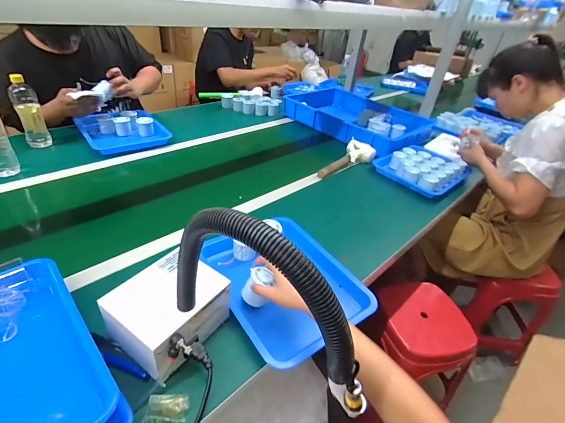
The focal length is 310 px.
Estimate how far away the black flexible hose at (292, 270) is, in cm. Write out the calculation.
Endpoints: (178, 253), (351, 333)
Actual span ≈ 21.5 cm
Span in pixels = sqrt((351 - 178)^2 + (333 - 253)^2) = 191 px
Distance = focal length * actual span / span in pixels = 310 * 21.5 / 191 = 34.9 cm
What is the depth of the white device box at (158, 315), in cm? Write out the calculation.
Endpoints: (206, 264), (122, 349)
Actual span ≈ 19.8 cm
Span in pixels = sqrt((206 - 122)^2 + (349 - 264)^2) = 120 px
Distance = focal length * actual span / span in pixels = 310 * 19.8 / 120 = 51.1 cm
